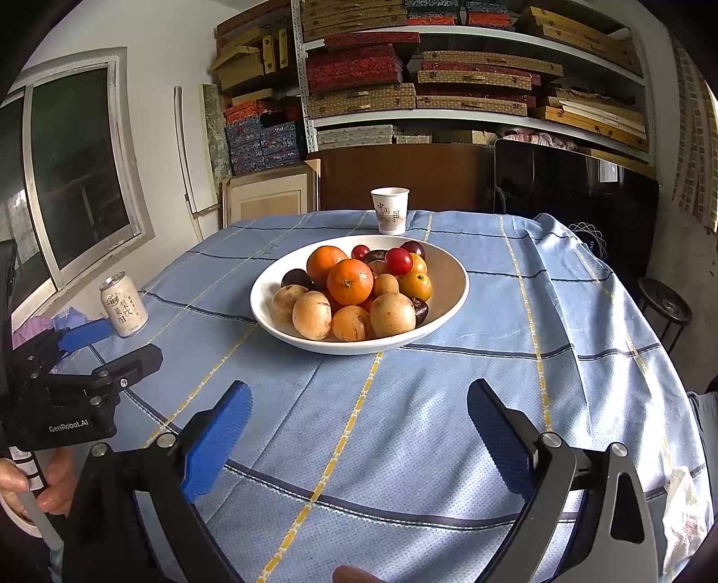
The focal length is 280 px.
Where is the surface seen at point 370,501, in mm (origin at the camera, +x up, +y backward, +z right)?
(-130, -150, 6)

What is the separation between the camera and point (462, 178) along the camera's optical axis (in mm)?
1137

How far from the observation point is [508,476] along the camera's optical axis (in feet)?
0.22

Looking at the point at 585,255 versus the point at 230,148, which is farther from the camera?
the point at 230,148

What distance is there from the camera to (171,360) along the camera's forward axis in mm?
278

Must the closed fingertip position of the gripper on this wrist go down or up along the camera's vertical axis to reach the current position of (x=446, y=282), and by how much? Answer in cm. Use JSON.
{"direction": "up", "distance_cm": 6.5}

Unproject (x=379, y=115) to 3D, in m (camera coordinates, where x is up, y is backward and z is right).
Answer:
(0.916, -1.105, 0.088)

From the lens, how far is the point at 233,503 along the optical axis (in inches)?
5.68

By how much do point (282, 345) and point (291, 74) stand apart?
1715 millimetres

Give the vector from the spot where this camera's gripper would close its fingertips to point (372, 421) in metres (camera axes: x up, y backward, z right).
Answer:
(-0.055, -0.076, 0.008)

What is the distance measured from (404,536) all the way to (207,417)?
13.9cm

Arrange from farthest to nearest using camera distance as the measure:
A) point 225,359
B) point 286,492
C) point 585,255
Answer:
point 585,255 > point 225,359 > point 286,492

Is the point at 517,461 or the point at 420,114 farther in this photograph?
the point at 420,114

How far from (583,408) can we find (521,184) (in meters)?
1.15

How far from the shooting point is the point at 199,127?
1.18 m

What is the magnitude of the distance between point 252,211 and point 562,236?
4.912 feet

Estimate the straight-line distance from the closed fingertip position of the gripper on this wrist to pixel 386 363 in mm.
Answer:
130

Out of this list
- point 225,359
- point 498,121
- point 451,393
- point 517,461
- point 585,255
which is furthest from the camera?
point 498,121

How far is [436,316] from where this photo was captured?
0.28 meters

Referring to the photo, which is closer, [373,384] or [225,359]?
[373,384]

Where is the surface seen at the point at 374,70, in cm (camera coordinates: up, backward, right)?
(105.3, -90.3, 6.0)

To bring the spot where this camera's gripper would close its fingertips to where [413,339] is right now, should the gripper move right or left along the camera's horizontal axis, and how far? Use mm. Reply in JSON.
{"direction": "right", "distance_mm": 43}

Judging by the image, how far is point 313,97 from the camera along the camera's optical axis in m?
1.10

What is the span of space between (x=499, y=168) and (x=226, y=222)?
1528 mm

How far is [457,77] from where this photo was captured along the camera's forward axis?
2.861ft

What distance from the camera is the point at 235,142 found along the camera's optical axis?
1414 millimetres

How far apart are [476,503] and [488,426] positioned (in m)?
0.10
